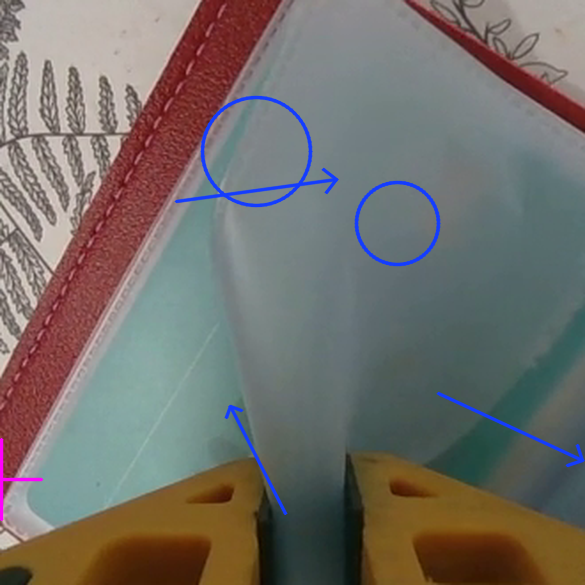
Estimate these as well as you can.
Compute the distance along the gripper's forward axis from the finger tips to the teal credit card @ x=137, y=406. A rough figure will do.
about 19 mm
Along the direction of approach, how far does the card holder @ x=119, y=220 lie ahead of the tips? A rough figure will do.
about 31 mm
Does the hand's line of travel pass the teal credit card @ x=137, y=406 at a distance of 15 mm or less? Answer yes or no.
no
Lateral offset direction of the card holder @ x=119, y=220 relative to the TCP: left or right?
left
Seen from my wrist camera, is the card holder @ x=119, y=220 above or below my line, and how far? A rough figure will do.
up: 25 mm
